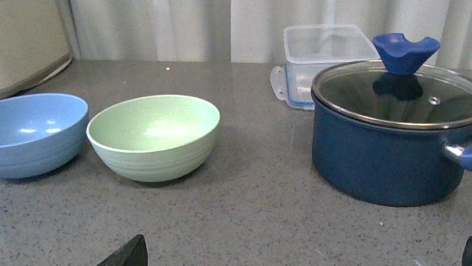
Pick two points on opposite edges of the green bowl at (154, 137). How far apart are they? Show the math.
Actual size ≈ 12.4 cm
Edge pixels: (88, 138), (216, 138)
Size in the image = 216 - 88 = 128 px
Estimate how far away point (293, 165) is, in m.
0.417
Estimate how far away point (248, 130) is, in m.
0.492
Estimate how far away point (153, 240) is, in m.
0.317
